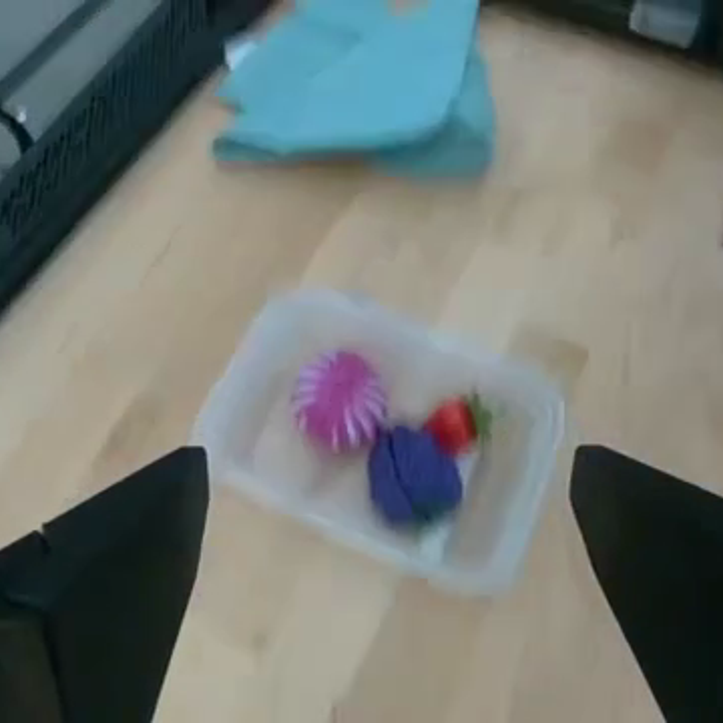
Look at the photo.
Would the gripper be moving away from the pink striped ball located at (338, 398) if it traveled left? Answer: no
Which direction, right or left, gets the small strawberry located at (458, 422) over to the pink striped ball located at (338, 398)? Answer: left
